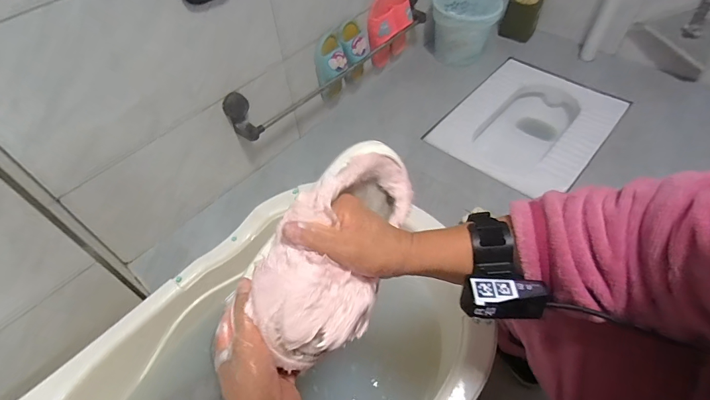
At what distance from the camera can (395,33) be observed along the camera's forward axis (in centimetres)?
120.9

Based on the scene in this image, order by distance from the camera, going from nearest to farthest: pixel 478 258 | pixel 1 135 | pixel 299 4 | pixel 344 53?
1. pixel 478 258
2. pixel 1 135
3. pixel 299 4
4. pixel 344 53

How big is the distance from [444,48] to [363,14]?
366 millimetres

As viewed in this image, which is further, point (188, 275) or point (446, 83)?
point (446, 83)

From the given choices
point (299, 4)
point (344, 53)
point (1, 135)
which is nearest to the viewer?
point (1, 135)

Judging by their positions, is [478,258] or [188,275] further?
[188,275]

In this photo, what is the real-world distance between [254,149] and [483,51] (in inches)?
36.06

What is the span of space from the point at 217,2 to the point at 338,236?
68.5cm

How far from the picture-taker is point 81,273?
640mm

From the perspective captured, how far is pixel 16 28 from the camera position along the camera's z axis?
0.576 meters

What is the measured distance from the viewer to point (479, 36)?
4.176 feet

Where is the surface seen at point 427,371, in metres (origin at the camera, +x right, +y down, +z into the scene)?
(0.133, 0.315, 0.705)

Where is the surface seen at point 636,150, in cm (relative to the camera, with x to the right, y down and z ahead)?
(87.3, -15.3, 119.4)

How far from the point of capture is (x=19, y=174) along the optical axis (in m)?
0.668

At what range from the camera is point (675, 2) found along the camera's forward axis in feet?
4.137

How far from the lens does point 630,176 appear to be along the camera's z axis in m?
1.161

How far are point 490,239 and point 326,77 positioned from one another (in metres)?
0.856

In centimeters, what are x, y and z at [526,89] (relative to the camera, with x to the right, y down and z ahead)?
(60.6, -39.3, 136.1)

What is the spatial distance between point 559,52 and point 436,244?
138.1cm

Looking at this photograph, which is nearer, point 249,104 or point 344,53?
point 249,104

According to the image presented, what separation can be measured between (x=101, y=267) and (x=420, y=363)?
588 mm

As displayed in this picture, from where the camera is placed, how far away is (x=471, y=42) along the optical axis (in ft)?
4.239

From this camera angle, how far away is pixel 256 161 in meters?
1.101
